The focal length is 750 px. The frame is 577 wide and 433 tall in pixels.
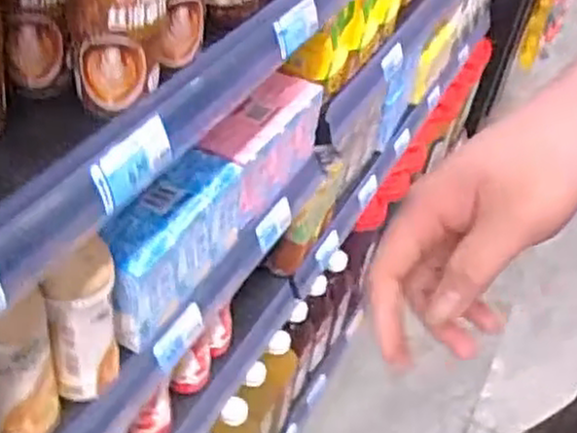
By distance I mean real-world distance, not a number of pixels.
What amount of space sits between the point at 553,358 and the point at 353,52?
1043 mm

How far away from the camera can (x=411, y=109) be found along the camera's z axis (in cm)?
156.7

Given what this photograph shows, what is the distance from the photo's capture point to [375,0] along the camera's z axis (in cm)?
100.7

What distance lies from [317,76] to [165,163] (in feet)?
1.475

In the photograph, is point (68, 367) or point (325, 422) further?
point (325, 422)

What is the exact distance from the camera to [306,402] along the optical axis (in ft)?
4.745

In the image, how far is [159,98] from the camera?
0.529 m

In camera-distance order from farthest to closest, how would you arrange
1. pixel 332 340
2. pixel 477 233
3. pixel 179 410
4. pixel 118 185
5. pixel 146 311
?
pixel 332 340 > pixel 179 410 > pixel 146 311 > pixel 118 185 > pixel 477 233

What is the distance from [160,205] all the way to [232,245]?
14.3cm

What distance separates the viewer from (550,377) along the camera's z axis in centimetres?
172.4

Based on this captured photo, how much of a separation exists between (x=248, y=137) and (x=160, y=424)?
0.364m

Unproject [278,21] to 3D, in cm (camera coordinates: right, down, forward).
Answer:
(-0.9, -17.4, 67.0)

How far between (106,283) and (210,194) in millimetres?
181

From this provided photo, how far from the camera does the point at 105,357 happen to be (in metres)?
0.634

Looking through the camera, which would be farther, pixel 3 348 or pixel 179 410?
pixel 179 410

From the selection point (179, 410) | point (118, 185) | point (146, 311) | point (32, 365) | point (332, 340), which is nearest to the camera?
point (118, 185)

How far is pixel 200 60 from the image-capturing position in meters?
0.582

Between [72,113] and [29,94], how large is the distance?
0.111 feet

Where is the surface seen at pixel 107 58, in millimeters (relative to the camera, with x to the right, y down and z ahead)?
(-120, -104, 485)

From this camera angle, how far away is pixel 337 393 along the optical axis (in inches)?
60.94

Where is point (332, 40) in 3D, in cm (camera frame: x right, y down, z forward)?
(5.3, -21.8, 93.3)

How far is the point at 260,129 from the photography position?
2.736ft

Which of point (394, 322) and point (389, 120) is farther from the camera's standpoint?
point (389, 120)
